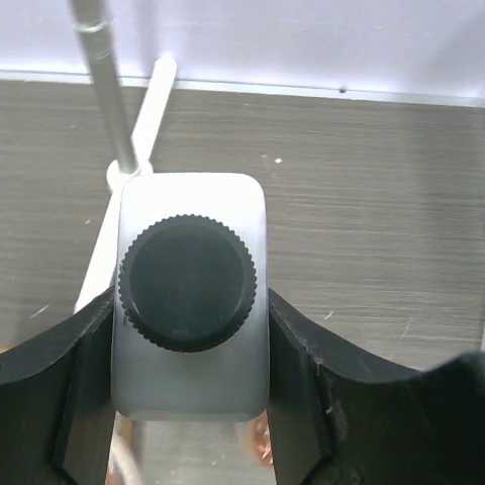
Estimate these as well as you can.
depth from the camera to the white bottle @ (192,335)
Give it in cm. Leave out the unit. 10.2
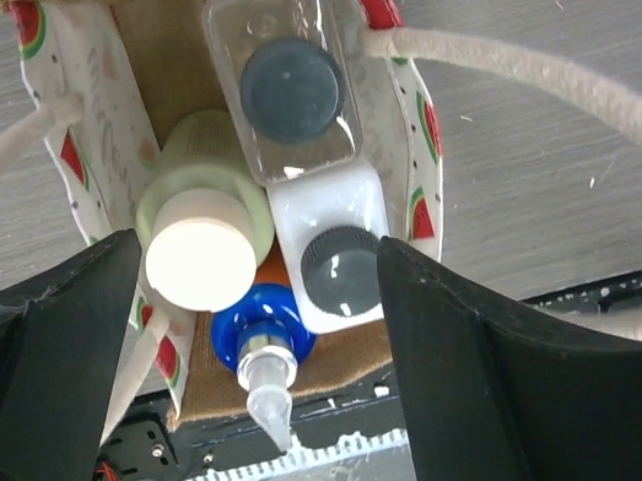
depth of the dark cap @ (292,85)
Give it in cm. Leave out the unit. 15.6
